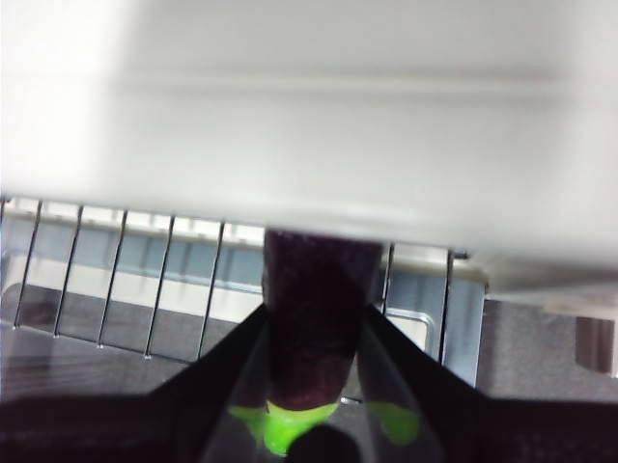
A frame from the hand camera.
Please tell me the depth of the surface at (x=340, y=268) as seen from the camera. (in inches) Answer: 4.1
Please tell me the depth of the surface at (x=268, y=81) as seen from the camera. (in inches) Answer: 2.6
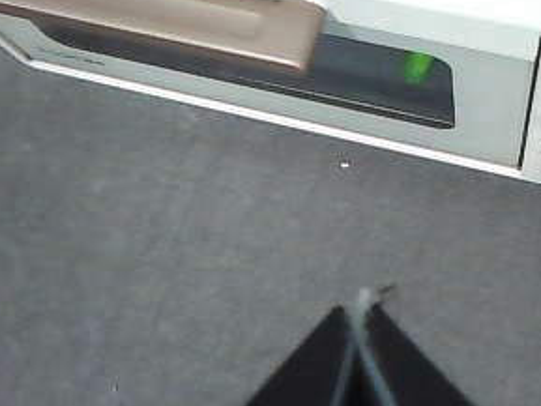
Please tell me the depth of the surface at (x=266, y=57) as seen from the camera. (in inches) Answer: 11.6
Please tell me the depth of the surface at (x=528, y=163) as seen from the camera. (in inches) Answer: 16.1
